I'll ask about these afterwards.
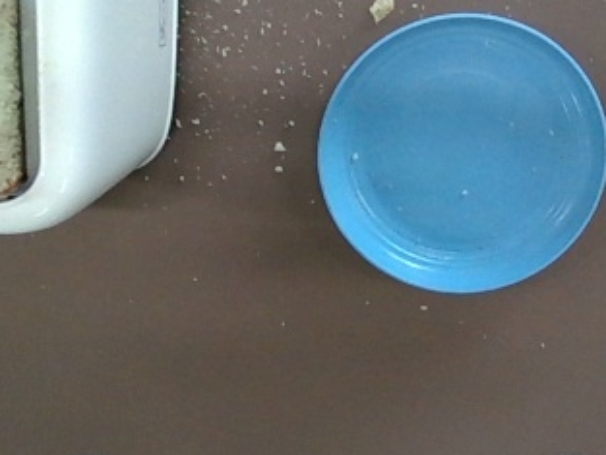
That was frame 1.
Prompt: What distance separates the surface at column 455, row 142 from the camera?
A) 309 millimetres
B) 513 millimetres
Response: B) 513 millimetres

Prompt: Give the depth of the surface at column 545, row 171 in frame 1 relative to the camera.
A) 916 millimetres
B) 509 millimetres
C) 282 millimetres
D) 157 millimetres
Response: B) 509 millimetres

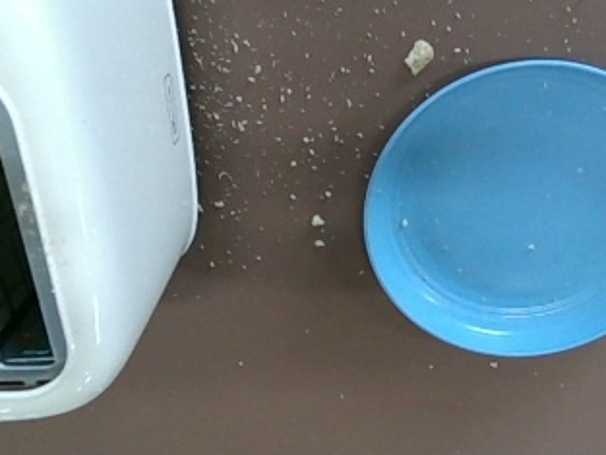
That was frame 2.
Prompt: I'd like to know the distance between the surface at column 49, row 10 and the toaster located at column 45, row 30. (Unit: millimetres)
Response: 7 millimetres

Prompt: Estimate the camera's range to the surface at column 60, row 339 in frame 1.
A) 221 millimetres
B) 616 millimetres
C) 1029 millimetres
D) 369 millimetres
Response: B) 616 millimetres

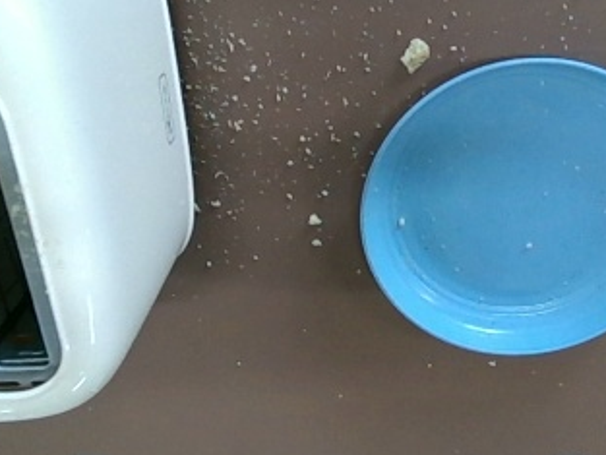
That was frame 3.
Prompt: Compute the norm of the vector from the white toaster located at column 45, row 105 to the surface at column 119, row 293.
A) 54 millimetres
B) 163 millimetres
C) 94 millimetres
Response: C) 94 millimetres

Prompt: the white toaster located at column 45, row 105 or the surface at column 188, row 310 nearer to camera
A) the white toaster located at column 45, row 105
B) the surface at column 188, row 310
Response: A) the white toaster located at column 45, row 105

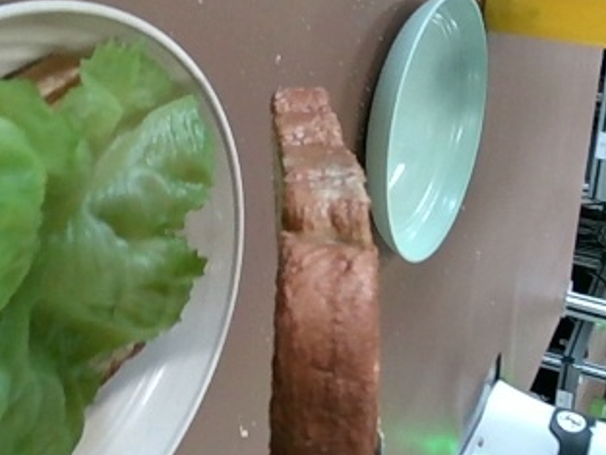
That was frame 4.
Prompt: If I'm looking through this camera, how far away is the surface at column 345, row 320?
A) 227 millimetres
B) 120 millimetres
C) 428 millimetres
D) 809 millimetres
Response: B) 120 millimetres

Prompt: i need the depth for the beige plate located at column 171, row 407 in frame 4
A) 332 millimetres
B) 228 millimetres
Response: A) 332 millimetres

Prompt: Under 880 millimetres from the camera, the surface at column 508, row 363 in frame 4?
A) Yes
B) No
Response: B) No

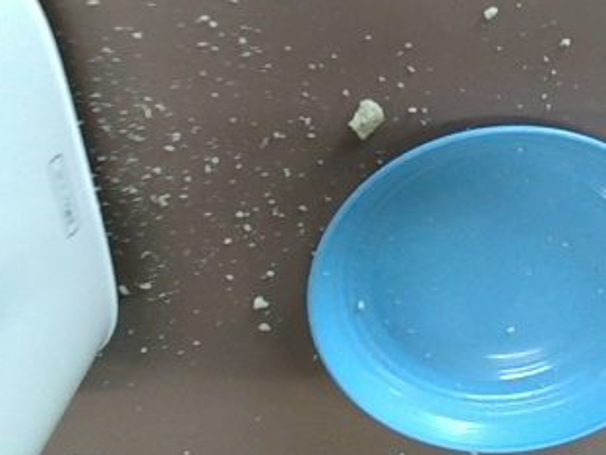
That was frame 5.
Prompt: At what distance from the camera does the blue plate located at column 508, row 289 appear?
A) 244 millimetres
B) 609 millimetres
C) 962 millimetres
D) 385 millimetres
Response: D) 385 millimetres

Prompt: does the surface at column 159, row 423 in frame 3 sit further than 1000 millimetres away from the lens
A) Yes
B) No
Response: B) No

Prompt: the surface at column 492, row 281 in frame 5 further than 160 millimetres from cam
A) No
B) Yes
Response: B) Yes

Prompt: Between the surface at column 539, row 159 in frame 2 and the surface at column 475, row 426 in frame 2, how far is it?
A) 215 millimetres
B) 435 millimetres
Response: A) 215 millimetres

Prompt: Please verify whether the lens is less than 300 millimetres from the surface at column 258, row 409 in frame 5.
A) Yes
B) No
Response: B) No

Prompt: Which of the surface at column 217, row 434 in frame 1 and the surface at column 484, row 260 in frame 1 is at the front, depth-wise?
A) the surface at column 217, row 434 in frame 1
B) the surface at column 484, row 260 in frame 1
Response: B) the surface at column 484, row 260 in frame 1

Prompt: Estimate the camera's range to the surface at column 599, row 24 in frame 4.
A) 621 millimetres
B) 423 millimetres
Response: A) 621 millimetres

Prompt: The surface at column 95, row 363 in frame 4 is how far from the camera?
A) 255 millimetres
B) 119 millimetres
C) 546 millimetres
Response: A) 255 millimetres

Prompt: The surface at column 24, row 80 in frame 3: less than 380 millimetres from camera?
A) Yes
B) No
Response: A) Yes

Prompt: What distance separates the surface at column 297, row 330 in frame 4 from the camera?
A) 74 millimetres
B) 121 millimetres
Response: B) 121 millimetres

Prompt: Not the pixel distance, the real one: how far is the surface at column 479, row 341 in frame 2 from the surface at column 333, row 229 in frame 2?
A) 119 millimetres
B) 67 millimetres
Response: A) 119 millimetres

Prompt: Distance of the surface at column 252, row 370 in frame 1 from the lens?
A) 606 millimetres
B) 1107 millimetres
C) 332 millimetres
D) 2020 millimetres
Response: A) 606 millimetres

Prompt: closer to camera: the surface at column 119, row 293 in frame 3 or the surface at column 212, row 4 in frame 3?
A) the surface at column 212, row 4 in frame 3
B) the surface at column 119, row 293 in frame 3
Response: B) the surface at column 119, row 293 in frame 3

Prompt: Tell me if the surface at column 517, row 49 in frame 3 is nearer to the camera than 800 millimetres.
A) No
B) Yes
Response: B) Yes

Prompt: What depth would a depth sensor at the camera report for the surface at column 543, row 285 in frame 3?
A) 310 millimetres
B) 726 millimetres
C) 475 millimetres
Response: C) 475 millimetres

